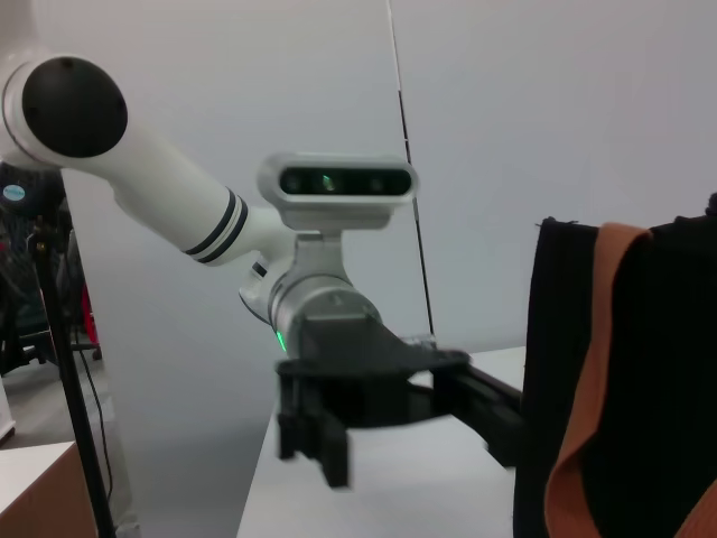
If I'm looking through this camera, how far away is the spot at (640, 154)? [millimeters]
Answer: The depth is 812 millimeters.
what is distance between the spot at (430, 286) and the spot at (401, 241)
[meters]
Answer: Just about 0.066 meters.
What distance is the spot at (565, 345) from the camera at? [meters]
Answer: Roughly 0.309 meters.
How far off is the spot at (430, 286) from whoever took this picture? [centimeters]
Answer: Depth: 82.5 centimeters.
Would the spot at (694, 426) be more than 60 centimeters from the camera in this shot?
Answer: no
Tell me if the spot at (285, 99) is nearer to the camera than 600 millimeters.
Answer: no
